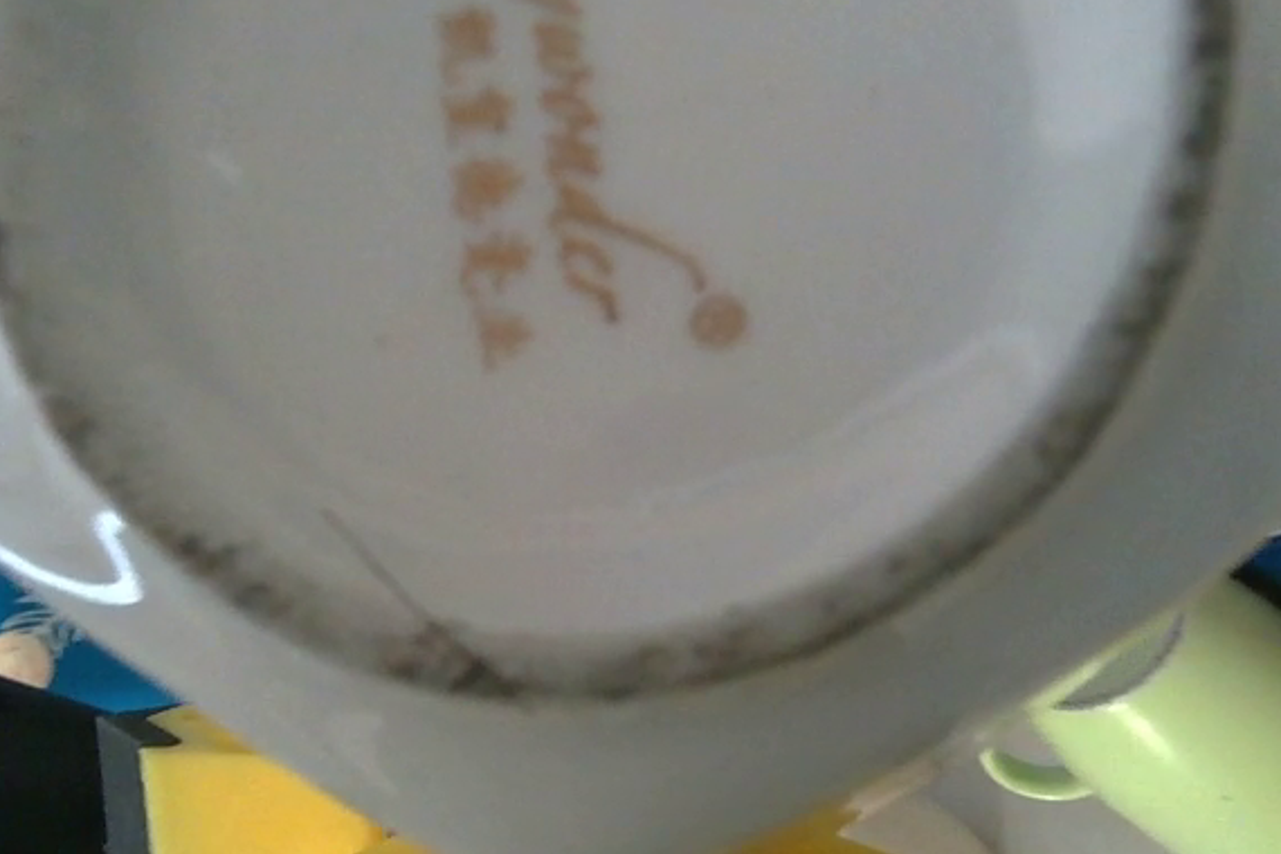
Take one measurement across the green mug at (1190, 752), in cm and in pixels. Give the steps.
Real span ≈ 8.0 cm
Opposite edges: (1155, 838), (1254, 597)
Span in the image = √((1254 − 1155)² + (838 − 597)²) = 261 px
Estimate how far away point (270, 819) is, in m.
0.131
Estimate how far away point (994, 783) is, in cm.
39.5
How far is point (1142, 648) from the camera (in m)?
0.240
